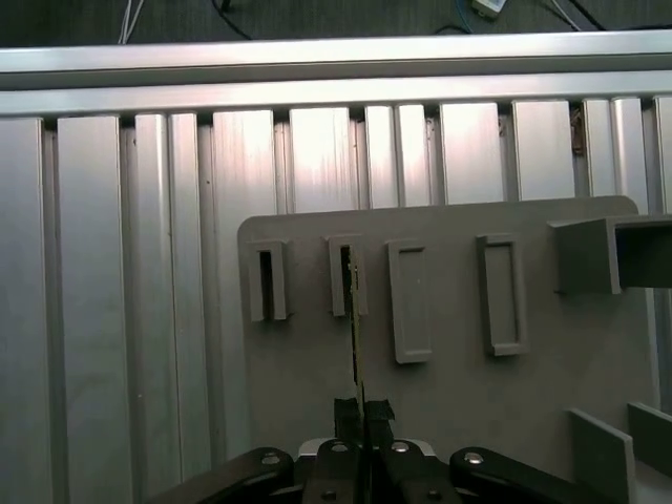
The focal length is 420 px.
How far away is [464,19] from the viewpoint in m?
1.094

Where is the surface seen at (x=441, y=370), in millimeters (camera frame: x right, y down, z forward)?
(54, 56, 207)

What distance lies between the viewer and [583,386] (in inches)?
8.23

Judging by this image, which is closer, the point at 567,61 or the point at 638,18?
the point at 567,61

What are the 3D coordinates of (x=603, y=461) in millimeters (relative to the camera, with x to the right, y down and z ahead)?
(121, 91, 185)

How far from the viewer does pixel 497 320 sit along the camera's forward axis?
20.1cm

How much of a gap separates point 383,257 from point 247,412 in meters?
0.104

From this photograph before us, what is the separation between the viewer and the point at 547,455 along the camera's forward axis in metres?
0.207

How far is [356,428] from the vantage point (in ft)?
0.439

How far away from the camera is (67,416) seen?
0.207m

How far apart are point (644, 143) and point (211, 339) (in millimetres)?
256

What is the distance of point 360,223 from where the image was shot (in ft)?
0.680

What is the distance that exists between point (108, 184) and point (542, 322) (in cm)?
23.3

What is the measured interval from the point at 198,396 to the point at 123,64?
0.577ft

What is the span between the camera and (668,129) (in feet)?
0.734

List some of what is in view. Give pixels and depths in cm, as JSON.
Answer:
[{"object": "grey holder tray", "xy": [462, 420], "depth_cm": 20.7}, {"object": "ribbed aluminium table", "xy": [126, 263], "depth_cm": 21.2}]

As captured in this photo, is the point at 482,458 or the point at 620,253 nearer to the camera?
the point at 482,458
